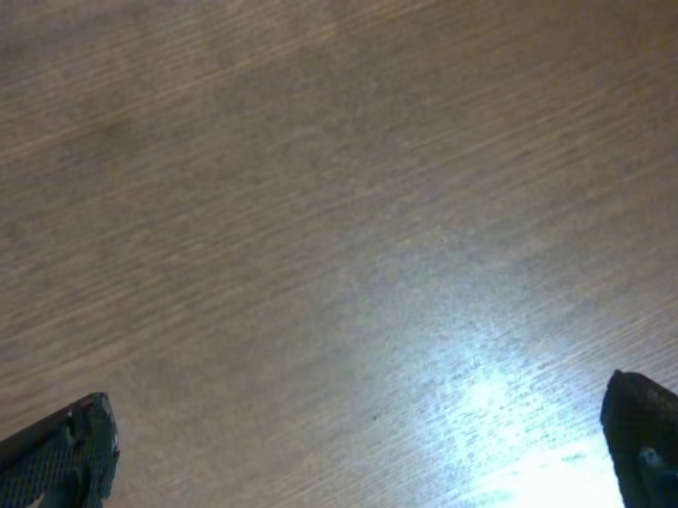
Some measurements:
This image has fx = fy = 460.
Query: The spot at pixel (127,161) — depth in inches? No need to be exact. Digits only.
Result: 8
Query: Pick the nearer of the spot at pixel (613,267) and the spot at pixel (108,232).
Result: spot at pixel (108,232)
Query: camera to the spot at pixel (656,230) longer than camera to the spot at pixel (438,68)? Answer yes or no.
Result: yes
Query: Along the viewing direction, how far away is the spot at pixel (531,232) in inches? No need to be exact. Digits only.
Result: 10
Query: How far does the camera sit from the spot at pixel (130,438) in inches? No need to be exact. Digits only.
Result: 9
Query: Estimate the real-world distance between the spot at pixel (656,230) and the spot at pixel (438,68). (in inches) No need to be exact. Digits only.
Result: 6
